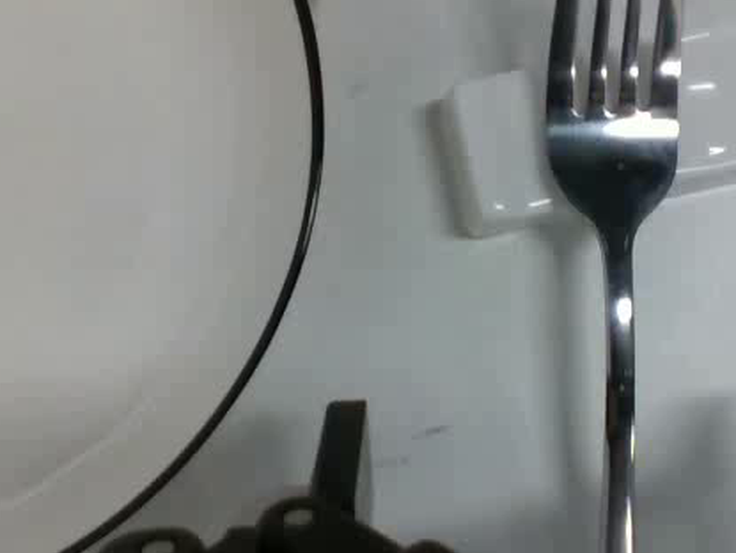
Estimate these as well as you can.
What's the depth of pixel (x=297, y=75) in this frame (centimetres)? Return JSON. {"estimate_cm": 21.6}
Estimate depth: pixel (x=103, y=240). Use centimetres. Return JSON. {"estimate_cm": 23.2}
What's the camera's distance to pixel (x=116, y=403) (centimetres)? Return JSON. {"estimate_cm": 22.7}
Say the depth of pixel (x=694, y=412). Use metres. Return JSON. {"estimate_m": 0.234}
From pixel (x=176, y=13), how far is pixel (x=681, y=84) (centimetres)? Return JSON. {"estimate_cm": 11.1}
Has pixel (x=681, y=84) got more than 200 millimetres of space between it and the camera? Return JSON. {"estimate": true}
